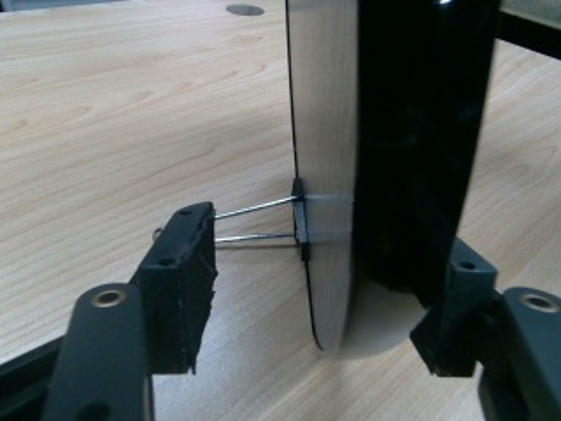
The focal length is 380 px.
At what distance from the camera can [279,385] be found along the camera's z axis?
0.477ft

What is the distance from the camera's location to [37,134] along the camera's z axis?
0.24 metres

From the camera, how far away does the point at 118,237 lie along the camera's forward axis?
0.614 ft

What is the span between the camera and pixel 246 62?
14.30 inches

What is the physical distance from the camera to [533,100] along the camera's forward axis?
0.38 metres

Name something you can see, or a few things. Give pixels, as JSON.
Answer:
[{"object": "binder clip", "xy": [298, 218]}, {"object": "tray", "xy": [416, 132]}]

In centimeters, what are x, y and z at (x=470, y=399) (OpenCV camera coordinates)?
(7.4, 7.4, 15.2)

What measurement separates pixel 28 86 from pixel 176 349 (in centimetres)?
29.7

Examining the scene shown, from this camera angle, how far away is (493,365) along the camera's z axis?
0.234 ft

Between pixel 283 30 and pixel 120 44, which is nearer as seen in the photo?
pixel 120 44

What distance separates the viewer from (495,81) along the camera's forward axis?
1.312 ft

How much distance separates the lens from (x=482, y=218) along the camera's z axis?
23.4 cm

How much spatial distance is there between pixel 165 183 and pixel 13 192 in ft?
0.27

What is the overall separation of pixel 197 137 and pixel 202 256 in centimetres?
18.9

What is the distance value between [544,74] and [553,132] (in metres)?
0.15

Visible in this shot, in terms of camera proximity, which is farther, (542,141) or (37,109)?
(542,141)

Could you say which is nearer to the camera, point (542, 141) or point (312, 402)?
point (312, 402)

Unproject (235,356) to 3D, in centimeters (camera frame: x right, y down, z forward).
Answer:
(-1.8, 5.9, 15.1)
